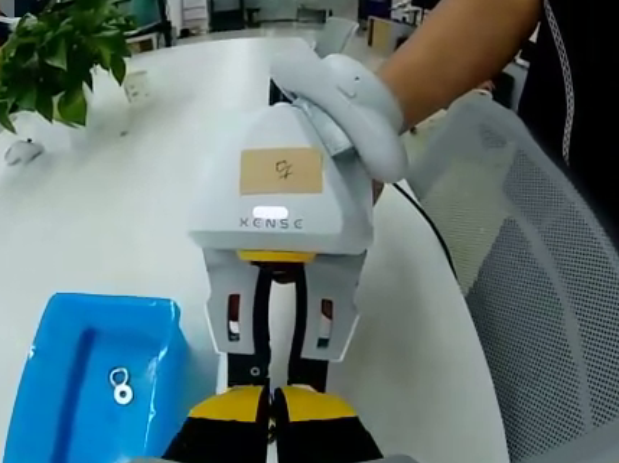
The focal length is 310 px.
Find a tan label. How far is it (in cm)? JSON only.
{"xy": [287, 169], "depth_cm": 9.3}
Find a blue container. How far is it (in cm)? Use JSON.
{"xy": [69, 434], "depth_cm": 17.3}
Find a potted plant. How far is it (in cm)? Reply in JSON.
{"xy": [48, 61], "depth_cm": 30.5}
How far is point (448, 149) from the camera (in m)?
0.336
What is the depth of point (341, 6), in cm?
465.7
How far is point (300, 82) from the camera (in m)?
0.093
